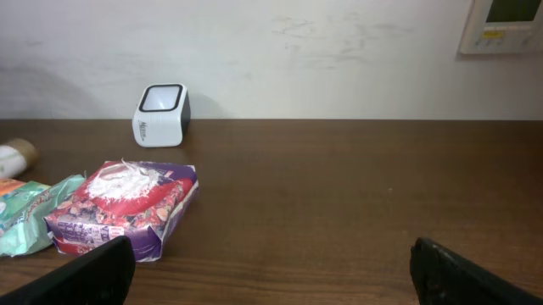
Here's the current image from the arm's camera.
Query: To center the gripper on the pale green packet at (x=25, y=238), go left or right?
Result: left
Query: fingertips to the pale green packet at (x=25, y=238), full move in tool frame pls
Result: left by 25.3 cm, down by 12.8 cm, forward by 14.6 cm
